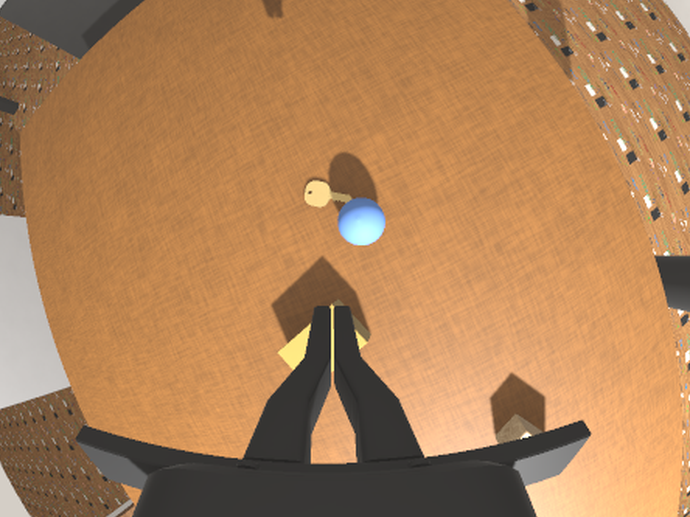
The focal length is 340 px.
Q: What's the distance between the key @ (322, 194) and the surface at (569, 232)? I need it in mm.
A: Roughly 241 mm
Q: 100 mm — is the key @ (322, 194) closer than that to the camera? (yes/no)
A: No
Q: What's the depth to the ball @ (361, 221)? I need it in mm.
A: Roughly 265 mm
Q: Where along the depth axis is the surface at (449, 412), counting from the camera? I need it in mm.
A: Roughly 296 mm
